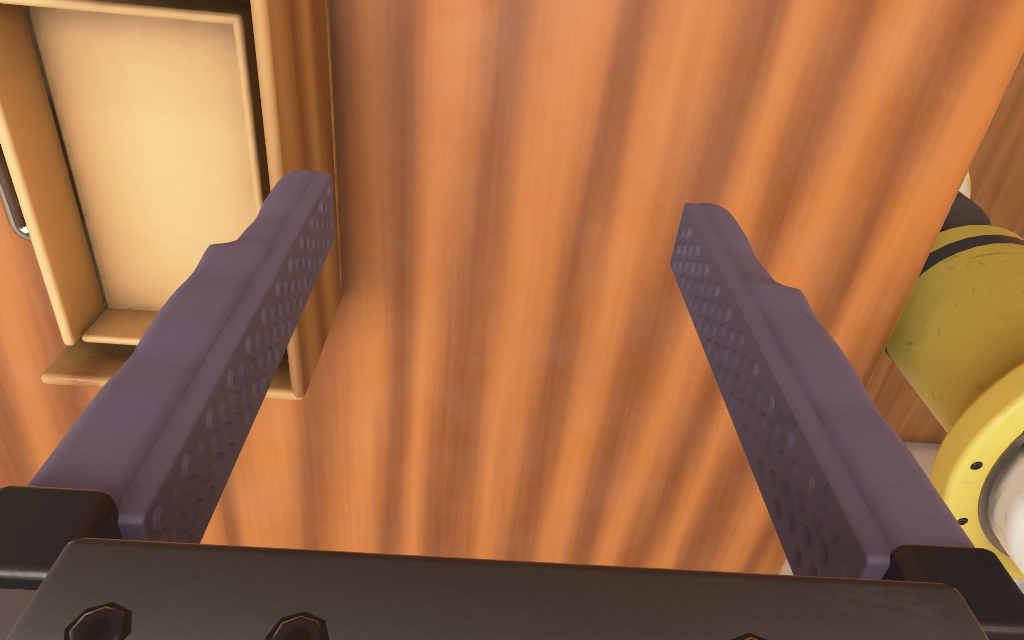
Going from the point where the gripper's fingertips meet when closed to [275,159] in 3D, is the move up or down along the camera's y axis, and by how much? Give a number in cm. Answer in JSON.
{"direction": "up", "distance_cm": 3.7}

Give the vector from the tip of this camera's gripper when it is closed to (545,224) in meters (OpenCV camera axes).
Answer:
(0.019, -0.029, 0.219)

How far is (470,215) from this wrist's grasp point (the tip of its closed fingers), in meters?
0.22

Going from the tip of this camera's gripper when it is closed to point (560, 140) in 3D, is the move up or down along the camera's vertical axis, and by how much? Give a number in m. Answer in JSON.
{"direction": "up", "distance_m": 0.068}

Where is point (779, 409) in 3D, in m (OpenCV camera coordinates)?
(0.040, 0.014, 0.107)

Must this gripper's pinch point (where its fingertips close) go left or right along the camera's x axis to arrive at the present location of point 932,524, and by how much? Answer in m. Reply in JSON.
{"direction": "right", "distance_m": 0.052}

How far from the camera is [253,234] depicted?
0.429ft

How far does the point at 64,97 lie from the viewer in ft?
0.96

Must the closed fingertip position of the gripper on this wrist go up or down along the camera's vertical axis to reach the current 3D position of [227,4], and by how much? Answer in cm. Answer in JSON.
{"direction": "up", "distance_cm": 9.5}

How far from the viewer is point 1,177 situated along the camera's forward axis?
293mm

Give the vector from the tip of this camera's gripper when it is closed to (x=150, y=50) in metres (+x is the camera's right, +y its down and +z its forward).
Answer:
(-0.144, -0.085, 0.117)

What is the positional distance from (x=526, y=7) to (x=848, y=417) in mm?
277

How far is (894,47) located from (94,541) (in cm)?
38.0

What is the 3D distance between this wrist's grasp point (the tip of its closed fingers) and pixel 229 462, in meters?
0.09

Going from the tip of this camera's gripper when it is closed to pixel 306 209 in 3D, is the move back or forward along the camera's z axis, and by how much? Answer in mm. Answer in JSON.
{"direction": "back", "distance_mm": 24}

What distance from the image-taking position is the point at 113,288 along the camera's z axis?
0.34 meters

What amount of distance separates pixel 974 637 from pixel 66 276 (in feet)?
1.16

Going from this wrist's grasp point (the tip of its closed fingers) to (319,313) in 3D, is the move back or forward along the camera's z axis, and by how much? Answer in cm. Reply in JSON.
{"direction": "forward", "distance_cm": 18.2}

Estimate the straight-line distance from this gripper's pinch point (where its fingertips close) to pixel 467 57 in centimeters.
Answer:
20.0

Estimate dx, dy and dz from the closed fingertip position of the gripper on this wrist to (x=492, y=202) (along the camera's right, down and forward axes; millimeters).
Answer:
(-9, -39, 212)
